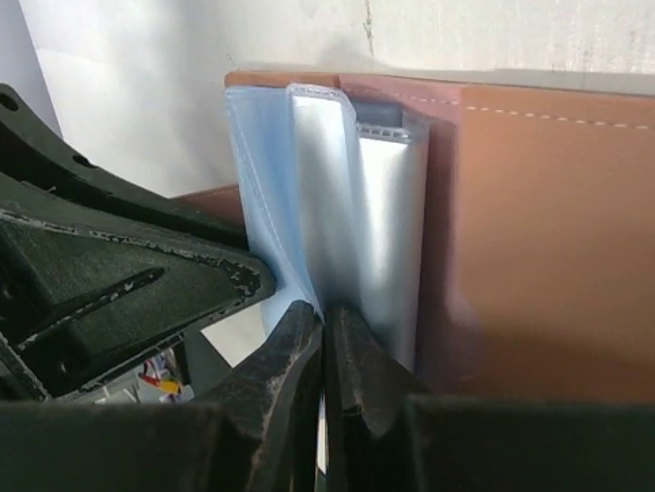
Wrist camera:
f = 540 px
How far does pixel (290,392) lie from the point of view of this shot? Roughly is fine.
8 centimetres
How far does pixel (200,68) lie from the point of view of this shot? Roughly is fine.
20 centimetres
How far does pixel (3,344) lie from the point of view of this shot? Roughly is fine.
16 centimetres
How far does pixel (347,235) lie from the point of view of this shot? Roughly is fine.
13 centimetres
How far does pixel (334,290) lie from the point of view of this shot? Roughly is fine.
14 centimetres
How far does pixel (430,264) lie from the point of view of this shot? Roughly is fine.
12 centimetres
